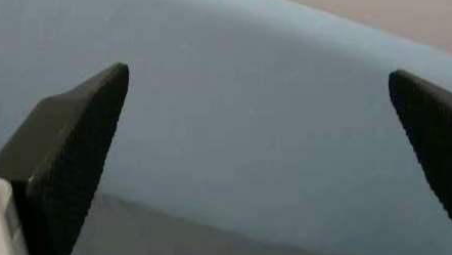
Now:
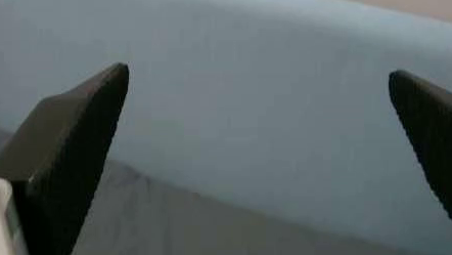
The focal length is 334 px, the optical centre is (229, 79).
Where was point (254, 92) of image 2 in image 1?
[191, 94]
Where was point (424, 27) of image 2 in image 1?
[369, 37]
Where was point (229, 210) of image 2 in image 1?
[160, 221]
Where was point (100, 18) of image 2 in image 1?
out of view
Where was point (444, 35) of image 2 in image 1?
[387, 47]
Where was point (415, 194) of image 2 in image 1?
[353, 206]
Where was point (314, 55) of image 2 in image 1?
[257, 59]
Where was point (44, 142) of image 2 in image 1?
on the gripper
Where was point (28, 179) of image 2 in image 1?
on the gripper
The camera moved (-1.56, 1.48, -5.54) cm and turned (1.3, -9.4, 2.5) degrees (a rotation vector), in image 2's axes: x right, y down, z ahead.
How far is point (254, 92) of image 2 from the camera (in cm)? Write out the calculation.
Match in image 1: (191, 94)
Lens distortion: small
Without the rotation = (191, 94) rotated by (-1.3, 9.4, -2.5) degrees = (247, 102)
Parallax in y = 102 - 92 = 10 px
Pixels from centre = 102 - 79 = 23 px
Depth = (focal length × move down - pixels from centre × move ahead) / parallax = (334 × 1.48 - 23 × (-5.54)) / 10 = (494.32 - (-127.42)) / 10 = 621.74 / 10 = 62.2 cm
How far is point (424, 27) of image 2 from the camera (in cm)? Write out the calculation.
Match in image 1: (369, 37)
Lens distortion: small, but non-square pixels can throw off triangulation
Depth by eye ≈ 54.2 cm
